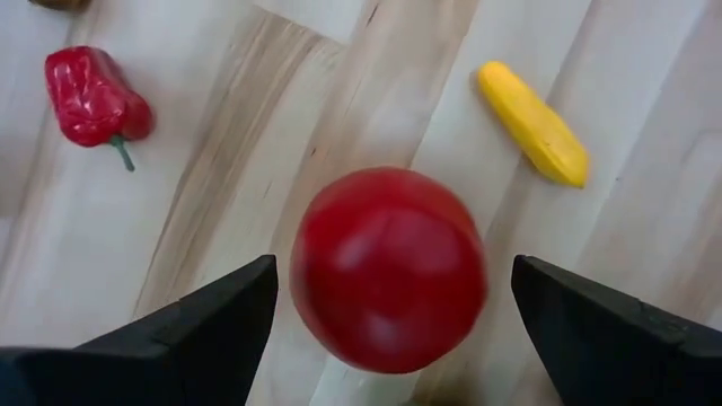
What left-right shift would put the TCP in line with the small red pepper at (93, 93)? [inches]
4.0 in left
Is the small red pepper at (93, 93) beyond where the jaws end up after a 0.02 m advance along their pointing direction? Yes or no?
yes
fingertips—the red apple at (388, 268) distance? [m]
0.005 m
